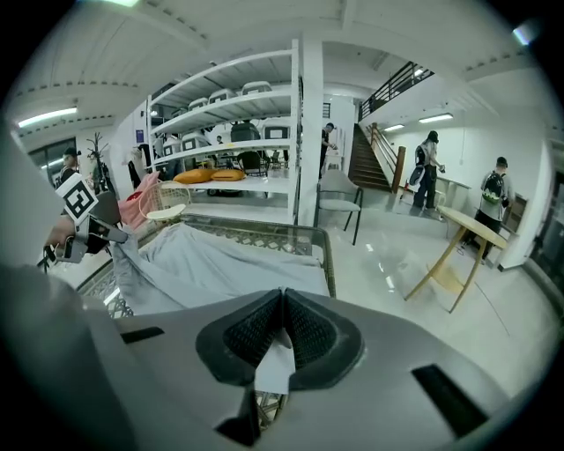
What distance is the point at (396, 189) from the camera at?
3000 mm
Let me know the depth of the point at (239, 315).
64 mm
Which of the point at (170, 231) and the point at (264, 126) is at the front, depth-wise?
the point at (170, 231)
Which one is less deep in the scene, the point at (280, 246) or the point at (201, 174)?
the point at (280, 246)
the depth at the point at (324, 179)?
1521 mm
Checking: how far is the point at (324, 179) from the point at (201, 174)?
1422 mm
